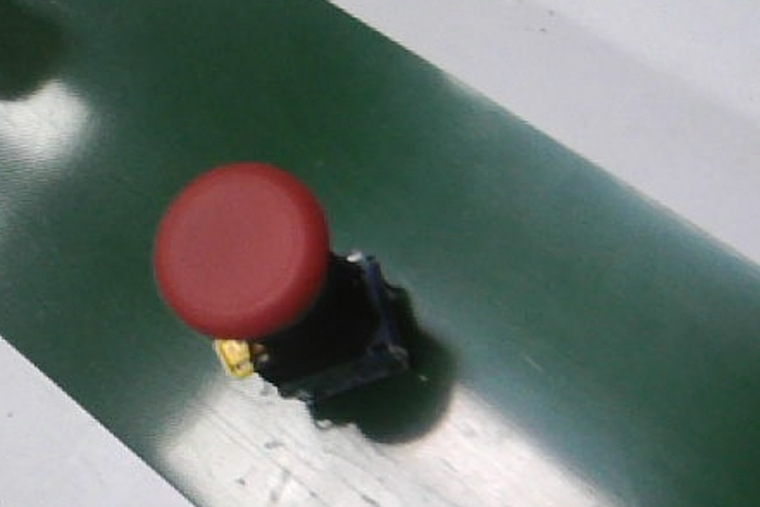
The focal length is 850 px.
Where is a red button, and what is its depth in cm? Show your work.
Location: (242, 238)
Opposite edges: (241, 164), (241, 338)
Size in the image = 338 − 164 = 174 px
Actual size ≈ 3.5 cm
Depth = focal length × actual size ÷ size in the image = 850 × 3.5 ÷ 174 = 17.1 cm
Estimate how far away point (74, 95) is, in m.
0.282
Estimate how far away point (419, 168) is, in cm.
25.5
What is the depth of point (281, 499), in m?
0.238
